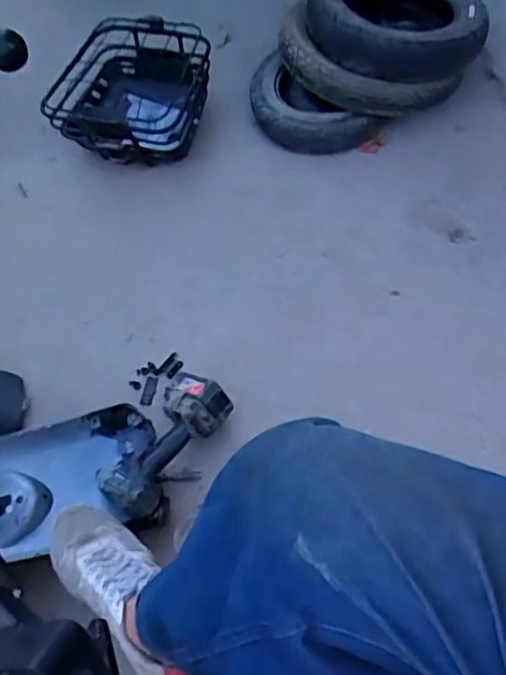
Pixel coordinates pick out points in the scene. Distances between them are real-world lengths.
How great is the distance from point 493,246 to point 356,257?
10.79 inches

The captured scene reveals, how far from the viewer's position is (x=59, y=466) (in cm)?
104.3

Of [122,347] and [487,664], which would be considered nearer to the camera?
[487,664]

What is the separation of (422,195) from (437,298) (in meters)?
0.23

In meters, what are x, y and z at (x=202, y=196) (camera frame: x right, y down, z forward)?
(-0.102, -0.291, 1.318)

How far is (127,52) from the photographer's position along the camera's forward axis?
1.27 metres

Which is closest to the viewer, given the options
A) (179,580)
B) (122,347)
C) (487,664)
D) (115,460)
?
(487,664)

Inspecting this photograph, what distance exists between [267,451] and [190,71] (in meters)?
1.06

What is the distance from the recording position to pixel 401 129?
1294mm

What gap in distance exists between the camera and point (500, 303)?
1178mm

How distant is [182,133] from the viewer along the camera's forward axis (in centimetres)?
125.5

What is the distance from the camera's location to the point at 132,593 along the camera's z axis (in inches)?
29.30

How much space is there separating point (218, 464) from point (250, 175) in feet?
1.97

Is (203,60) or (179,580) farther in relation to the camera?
(203,60)

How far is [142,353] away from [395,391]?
45.9cm

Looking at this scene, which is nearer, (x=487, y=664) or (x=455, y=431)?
(x=487, y=664)

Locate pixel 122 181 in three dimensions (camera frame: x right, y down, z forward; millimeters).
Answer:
(-265, -318, 1321)

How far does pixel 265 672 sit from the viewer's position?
45.8 cm

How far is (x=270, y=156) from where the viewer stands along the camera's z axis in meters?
1.31

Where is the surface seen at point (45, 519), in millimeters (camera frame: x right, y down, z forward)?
(-319, 280, 1013)

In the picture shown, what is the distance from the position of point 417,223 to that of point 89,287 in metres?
0.65

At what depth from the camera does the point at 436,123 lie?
132.0 cm

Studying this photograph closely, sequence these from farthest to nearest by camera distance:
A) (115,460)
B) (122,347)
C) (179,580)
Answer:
(122,347), (115,460), (179,580)
